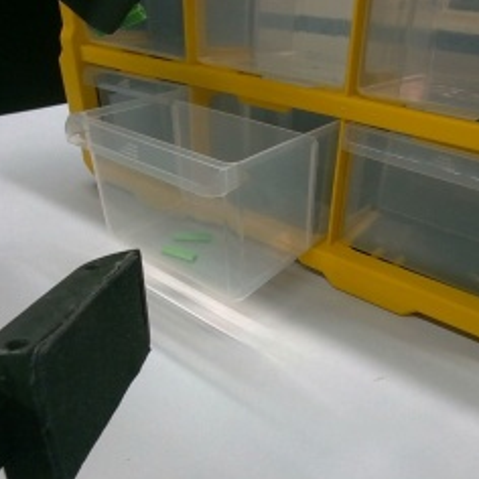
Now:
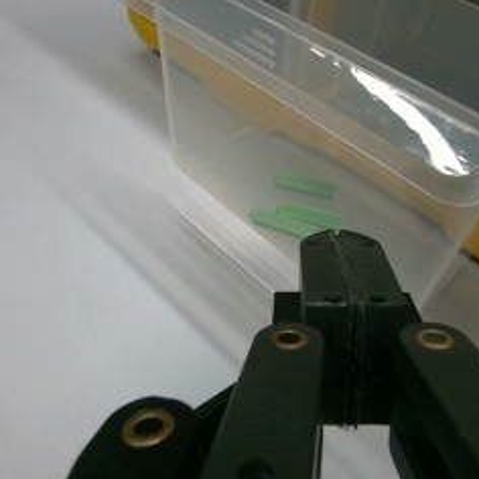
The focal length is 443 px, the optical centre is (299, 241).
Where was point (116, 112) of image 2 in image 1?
[75, 220]
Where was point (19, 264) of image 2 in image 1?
[6, 307]
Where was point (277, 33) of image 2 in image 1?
[136, 142]
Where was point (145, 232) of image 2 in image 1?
hidden
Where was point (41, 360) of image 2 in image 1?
hidden
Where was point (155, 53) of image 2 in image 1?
[105, 183]
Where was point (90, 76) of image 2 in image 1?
[57, 201]
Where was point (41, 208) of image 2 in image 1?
[21, 276]
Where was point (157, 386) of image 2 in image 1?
hidden
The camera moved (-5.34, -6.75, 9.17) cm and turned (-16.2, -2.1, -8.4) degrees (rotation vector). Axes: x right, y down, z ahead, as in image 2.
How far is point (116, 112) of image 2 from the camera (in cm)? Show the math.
Match in image 1: (75, 220)
Lens distortion: small
With the camera's turn undone = (75, 220) rotated by (16.2, 2.1, 8.4) degrees = (96, 57)
Parallax in y = 57 - 112 = -55 px
Pixels from centre = 57 - 241 = -184 px
Depth = (focal length * move down - pixels from centre * move ahead) / parallax = (443 * (-6.75) - (-184) * 9.17) / (-55) = (-2990.25 - (-1687.28)) / (-55) = -1302.97 / (-55) = 23.7 cm
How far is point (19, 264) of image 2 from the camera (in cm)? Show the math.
Match in image 1: (6, 307)
Lens distortion: small
With the camera's turn undone = (6, 307) rotated by (16.2, 2.1, 8.4) degrees = (28, 139)
Parallax in y = 139 - 264 = -125 px
Pixels from centre = 139 - 241 = -102 px
Depth = (focal length * move down - pixels from centre * move ahead) / parallax = (443 * (-6.75) - (-102) * 9.17) / (-125) = (-2990.25 - (-935.34)) / (-125) = -2054.91 / (-125) = 16.4 cm
